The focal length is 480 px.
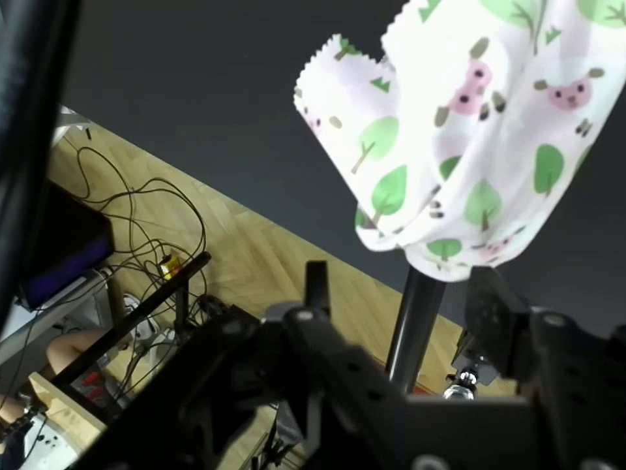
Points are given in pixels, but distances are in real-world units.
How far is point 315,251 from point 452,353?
0.62 metres

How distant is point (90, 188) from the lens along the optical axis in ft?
7.92

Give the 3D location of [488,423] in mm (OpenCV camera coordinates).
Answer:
(33, 36, 90)

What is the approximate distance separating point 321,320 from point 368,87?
8.5 centimetres

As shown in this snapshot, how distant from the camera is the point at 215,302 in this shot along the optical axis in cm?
235.3

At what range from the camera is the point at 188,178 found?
1.96 metres

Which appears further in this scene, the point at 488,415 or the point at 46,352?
the point at 46,352

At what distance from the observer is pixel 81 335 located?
2.54 meters

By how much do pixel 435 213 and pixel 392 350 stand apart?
148 millimetres

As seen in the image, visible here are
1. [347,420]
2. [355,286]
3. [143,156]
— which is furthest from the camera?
[143,156]

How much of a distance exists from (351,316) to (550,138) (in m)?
1.79

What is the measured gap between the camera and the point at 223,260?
216.3 cm

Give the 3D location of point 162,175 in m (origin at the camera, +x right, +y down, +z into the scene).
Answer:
(-0.641, -0.252, 2.043)

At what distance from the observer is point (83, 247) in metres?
2.40

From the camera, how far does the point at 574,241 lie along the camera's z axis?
0.42 metres

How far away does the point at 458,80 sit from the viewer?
14.5 cm

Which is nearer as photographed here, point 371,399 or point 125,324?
point 371,399
